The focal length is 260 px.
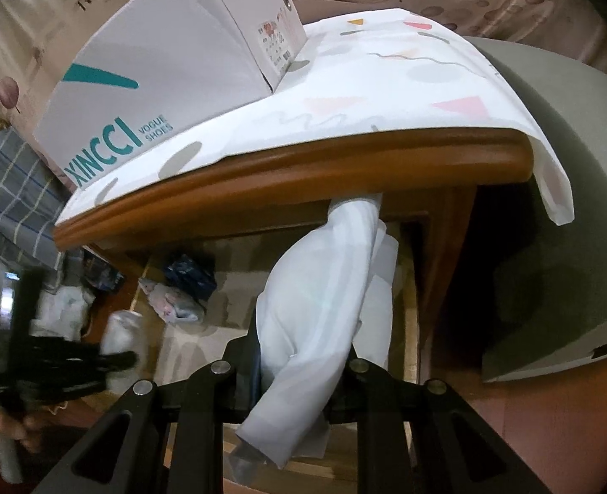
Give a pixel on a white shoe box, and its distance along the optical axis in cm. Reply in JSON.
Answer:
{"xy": [157, 66], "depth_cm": 12.0}

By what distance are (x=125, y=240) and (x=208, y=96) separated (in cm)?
19.2

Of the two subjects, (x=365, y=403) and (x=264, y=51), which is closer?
(x=365, y=403)

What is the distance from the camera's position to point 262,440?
61 mm

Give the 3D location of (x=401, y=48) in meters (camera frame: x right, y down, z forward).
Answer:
(0.075, -0.146, 0.140)

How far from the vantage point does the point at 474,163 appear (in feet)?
0.27

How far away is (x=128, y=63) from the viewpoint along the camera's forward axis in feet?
0.37

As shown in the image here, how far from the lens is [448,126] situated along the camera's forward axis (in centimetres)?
7.5

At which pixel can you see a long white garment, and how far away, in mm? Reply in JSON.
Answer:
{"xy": [320, 285], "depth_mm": 97}

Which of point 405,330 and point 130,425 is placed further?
point 405,330

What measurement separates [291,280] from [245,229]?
10.6 cm

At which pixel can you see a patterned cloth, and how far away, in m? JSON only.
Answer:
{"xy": [375, 91], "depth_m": 0.105}

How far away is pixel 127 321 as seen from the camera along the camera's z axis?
0.22 metres

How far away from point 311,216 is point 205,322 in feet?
0.82

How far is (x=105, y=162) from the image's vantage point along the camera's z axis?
0.20m

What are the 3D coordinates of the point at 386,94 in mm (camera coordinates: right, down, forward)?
(39, -69, 99)

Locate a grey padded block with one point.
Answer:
[564,238]

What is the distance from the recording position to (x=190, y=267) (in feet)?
1.12

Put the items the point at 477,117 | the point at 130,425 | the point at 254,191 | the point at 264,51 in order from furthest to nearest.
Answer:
1. the point at 264,51
2. the point at 254,191
3. the point at 477,117
4. the point at 130,425

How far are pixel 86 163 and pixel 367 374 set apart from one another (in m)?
0.32

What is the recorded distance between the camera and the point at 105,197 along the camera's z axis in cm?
16.2
